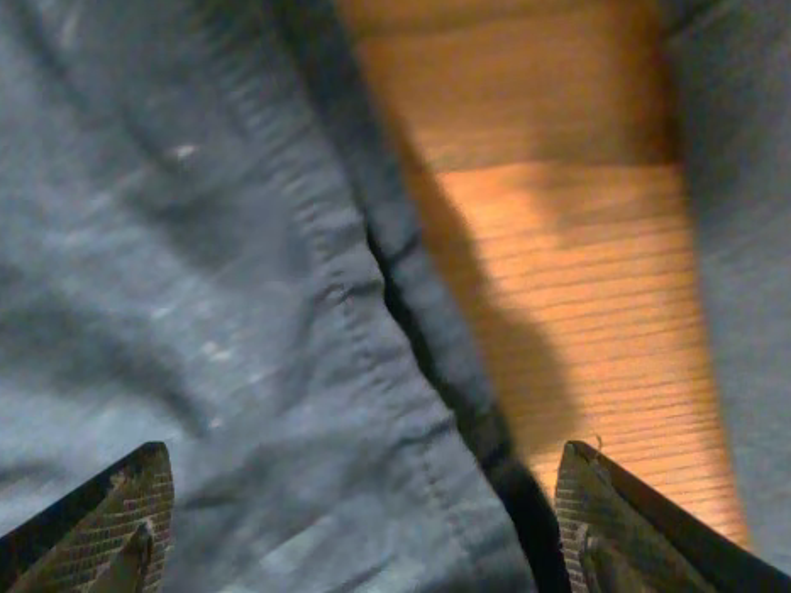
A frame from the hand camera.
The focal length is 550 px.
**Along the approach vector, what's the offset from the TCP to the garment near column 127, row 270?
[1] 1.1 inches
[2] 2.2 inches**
[2] 2.2 inches

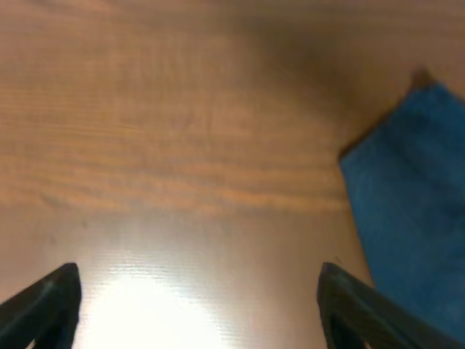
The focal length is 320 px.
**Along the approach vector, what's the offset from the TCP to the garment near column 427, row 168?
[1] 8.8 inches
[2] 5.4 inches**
[1] 8.8 inches

